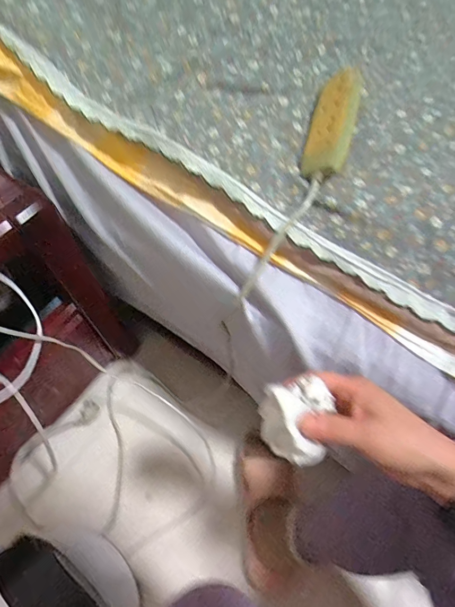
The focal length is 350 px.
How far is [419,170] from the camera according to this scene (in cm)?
42.6

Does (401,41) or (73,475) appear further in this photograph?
(73,475)

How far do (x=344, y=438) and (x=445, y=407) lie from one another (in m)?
0.167

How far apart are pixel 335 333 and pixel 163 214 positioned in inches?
11.11

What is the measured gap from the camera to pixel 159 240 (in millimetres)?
491

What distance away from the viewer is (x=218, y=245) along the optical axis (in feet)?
1.550

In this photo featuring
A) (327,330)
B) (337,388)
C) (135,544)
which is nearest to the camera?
(337,388)

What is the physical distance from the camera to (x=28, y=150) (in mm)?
550

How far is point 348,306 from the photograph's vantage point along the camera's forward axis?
42.9 centimetres

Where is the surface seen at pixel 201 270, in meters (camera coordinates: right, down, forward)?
(-0.035, -0.044, 0.476)

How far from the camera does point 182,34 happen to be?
1.580 ft

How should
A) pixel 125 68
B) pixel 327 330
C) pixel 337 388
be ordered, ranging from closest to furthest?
pixel 337 388 < pixel 327 330 < pixel 125 68

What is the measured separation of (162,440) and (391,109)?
76.6 cm

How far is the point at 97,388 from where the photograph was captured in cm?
86.4

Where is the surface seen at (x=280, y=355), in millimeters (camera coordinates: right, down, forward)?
(70, 68, 467)

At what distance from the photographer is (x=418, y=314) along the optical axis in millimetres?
394

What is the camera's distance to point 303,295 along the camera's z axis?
1.466 ft

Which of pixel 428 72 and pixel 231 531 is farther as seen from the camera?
pixel 231 531

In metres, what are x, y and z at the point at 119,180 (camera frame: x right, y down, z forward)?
(-0.152, -0.174, 0.499)

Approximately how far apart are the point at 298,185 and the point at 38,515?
2.545 feet

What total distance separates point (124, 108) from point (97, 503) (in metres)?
0.730

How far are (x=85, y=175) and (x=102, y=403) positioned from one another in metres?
0.546

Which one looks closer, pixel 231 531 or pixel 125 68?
pixel 125 68
